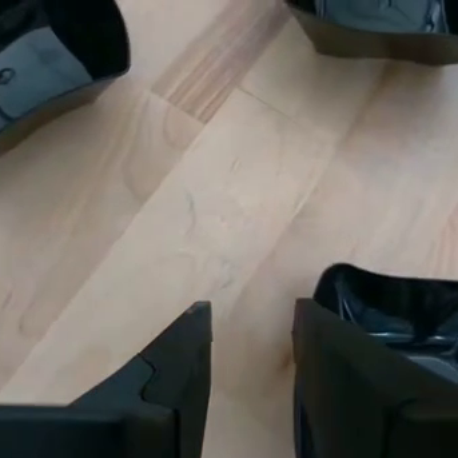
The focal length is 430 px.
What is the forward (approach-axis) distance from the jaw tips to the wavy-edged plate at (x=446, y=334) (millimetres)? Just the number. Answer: 15
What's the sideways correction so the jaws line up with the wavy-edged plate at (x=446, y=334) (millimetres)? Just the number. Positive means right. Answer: +61
